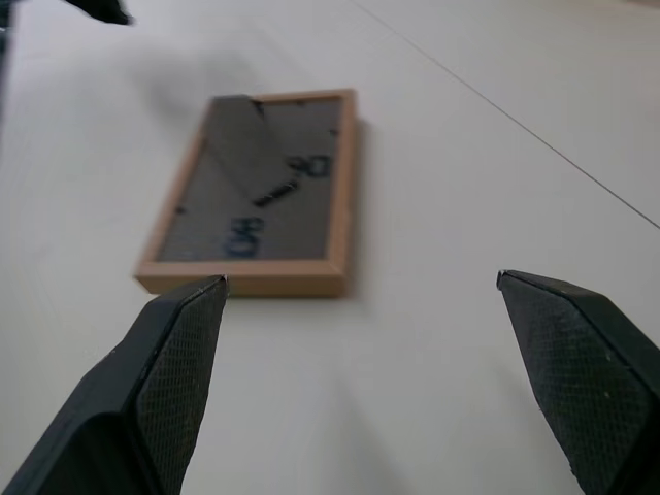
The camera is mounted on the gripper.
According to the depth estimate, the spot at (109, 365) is 6.2 cm from the camera.
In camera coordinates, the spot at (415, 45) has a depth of 37.6 cm.
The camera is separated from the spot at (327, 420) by 16.9 cm.
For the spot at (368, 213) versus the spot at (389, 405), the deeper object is the spot at (368, 213).
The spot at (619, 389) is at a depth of 6.1 cm.
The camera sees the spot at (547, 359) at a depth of 8.1 cm.
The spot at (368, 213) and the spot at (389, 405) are 11.4 cm apart.
